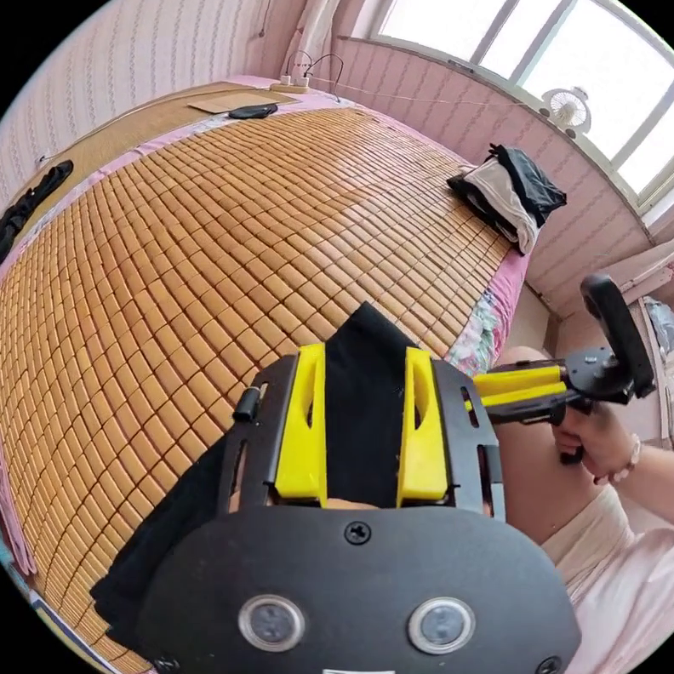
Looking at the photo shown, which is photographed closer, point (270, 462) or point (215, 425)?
point (270, 462)

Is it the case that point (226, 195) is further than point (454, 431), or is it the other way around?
point (226, 195)

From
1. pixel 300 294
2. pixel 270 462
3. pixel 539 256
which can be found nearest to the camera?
pixel 270 462

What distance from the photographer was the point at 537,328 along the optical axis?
1261 millimetres

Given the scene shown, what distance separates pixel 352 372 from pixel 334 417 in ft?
0.190

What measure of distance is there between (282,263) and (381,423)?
254 millimetres

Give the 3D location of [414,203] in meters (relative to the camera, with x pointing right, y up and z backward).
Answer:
(0.170, 0.307, -0.481)

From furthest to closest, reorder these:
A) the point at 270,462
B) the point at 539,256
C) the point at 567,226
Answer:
the point at 539,256 > the point at 567,226 > the point at 270,462

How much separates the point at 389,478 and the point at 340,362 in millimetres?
143

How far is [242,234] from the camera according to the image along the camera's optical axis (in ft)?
1.162

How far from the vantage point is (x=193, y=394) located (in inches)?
9.65

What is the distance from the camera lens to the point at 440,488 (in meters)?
0.056

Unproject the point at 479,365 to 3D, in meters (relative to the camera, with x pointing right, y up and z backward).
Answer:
(0.222, -0.044, -0.330)

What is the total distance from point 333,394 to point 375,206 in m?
0.382

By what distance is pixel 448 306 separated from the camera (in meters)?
0.360

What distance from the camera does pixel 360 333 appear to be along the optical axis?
0.303 meters

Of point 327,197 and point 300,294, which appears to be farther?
point 327,197

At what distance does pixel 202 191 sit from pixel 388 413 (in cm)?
51.1

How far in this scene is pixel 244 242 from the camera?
0.348m

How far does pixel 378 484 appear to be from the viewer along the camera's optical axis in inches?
8.81

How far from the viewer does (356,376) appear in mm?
276

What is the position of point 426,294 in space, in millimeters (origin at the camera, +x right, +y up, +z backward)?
(143, 70, -364)

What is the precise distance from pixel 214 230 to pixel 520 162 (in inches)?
31.65
